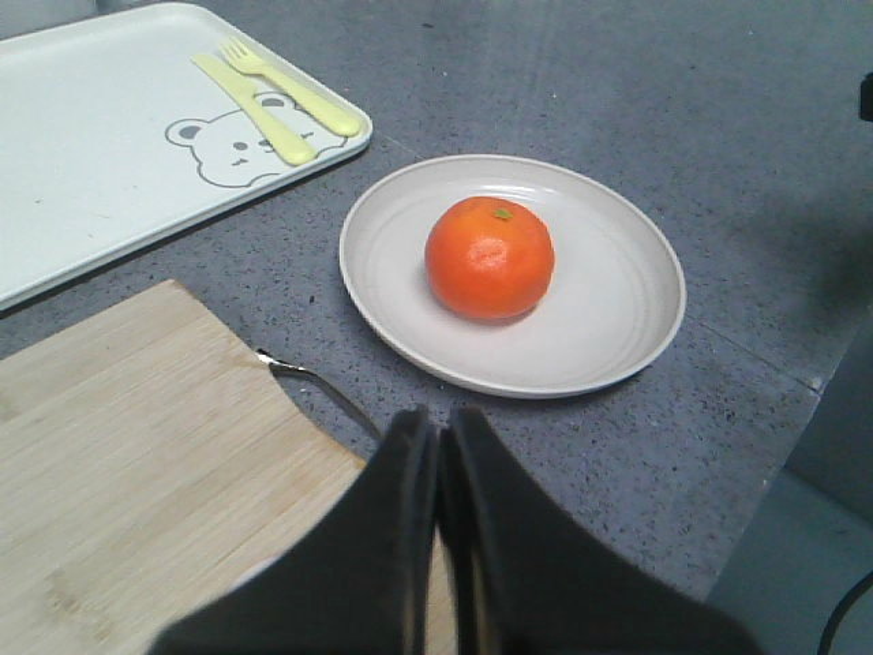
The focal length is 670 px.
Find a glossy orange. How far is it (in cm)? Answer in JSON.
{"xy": [489, 253], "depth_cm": 34.8}
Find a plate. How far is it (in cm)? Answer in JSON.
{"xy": [610, 313], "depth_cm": 39.6}
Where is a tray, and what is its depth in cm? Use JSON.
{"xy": [119, 157], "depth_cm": 44.8}
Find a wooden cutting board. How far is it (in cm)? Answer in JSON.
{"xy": [161, 467], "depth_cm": 28.3}
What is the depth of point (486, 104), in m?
0.56
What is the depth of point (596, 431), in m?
0.34
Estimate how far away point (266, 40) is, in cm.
59.6
